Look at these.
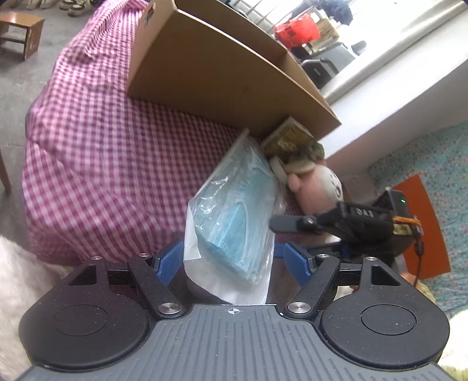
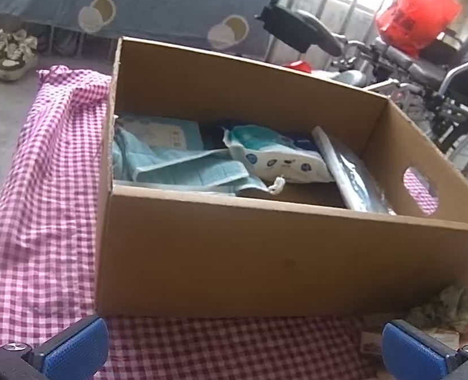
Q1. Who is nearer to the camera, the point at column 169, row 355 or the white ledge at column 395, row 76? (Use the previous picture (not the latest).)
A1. the point at column 169, row 355

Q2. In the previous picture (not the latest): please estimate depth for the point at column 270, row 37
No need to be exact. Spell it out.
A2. forty-two centimetres

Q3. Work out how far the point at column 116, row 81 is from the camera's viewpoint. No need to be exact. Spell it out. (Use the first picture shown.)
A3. twenty centimetres

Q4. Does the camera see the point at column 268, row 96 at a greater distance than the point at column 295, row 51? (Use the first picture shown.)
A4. no

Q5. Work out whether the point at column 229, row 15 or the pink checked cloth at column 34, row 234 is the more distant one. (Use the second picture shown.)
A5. the point at column 229, row 15

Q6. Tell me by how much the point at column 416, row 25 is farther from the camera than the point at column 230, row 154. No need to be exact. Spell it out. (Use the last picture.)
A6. ninety centimetres

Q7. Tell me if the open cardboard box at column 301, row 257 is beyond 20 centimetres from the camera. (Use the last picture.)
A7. yes

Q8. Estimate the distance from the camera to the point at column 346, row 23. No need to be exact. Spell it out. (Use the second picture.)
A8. one hundred eighty-four centimetres

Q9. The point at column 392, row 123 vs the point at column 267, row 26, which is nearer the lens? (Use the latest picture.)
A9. the point at column 392, row 123

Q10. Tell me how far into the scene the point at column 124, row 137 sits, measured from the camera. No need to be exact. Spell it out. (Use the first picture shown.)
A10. eighteen centimetres

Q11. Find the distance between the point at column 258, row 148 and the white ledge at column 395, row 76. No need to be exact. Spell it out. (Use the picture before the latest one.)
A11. one hundred seven centimetres

